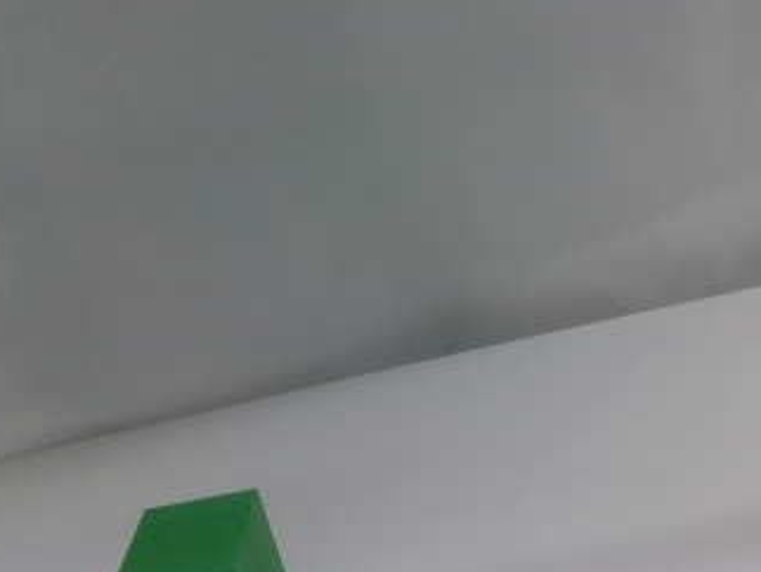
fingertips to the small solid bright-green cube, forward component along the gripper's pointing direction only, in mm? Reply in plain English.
Still 236 millimeters.
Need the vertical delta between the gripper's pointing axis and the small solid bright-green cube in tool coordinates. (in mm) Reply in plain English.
Go 209 millimeters down.
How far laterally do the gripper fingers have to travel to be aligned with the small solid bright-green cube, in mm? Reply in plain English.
My estimate is 61 millimeters to the left.
